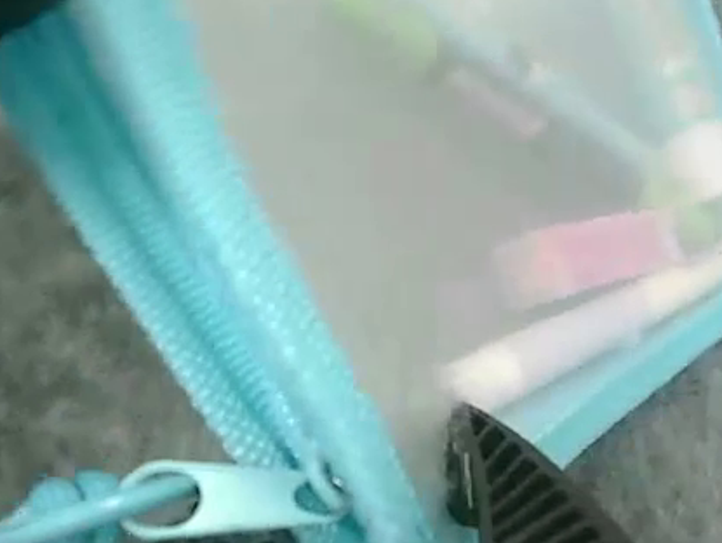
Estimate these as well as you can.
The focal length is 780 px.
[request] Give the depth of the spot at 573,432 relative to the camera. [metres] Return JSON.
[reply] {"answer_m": 0.187}
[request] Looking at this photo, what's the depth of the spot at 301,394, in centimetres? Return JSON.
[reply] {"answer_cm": 10.6}
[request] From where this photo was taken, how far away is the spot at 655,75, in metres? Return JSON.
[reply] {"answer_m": 0.235}
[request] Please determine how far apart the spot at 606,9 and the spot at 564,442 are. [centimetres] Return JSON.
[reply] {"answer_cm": 13.2}
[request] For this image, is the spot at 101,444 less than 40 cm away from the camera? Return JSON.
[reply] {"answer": true}
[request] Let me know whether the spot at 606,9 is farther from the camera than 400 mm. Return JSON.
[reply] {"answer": false}
